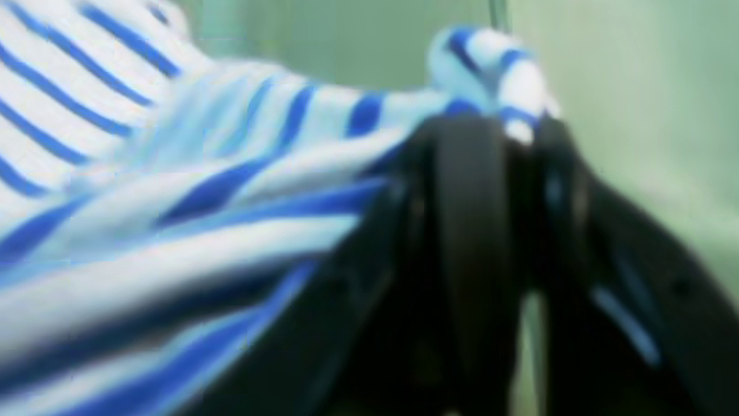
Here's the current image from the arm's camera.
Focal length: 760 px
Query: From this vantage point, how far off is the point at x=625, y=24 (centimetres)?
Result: 36.1 cm.
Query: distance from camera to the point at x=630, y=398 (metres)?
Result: Roughly 0.076 m from the viewpoint.
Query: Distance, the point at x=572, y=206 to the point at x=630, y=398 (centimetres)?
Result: Looks like 2.6 cm.
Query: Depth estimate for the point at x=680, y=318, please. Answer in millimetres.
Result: Maybe 71 mm.
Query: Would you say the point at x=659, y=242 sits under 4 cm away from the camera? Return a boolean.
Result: false
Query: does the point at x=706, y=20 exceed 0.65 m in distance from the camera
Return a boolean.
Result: false
